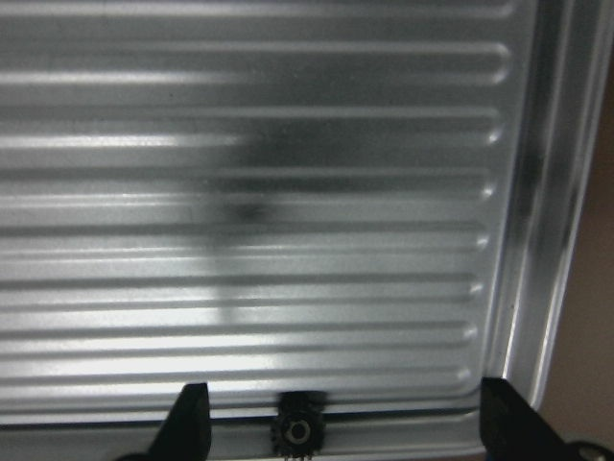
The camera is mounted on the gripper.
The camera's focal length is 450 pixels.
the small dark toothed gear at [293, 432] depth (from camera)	17.5 cm.
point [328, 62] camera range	14.5 cm.
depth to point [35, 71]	14.0 cm.
